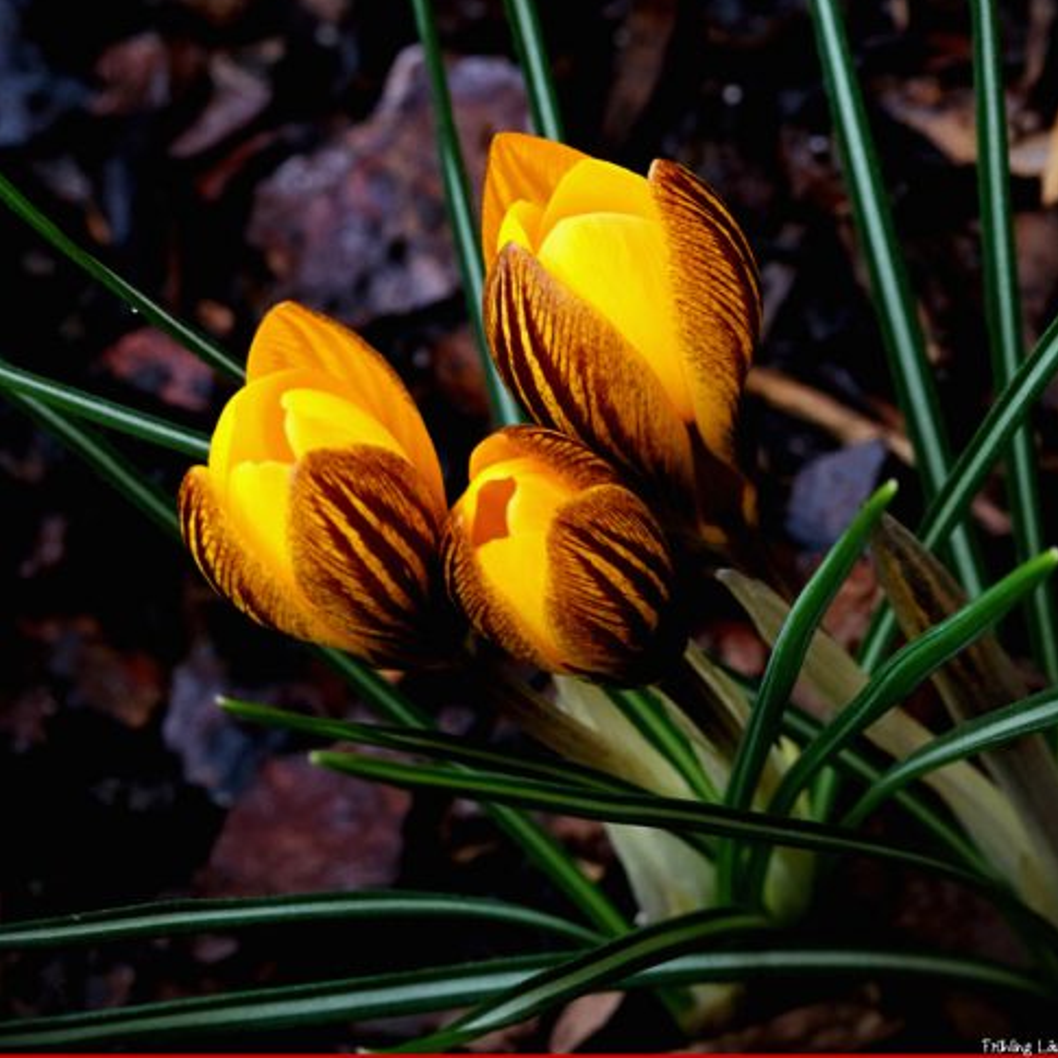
<question>Is the green leaf at (441, 991) nearer the camera than the brown striped petal at (710, 299) is?</question>
<answer>Nope</answer>
<question>From the camera, how far is the yellow crocus flower at (622, 313)?</question>
<answer>189 mm</answer>
<question>What's the distance from my viewpoint to the spot at (838, 293)?</question>
<answer>312 mm</answer>
<question>Is the spot at (622, 365) less than 120 mm away from where the picture was taken?</question>
<answer>Nope</answer>
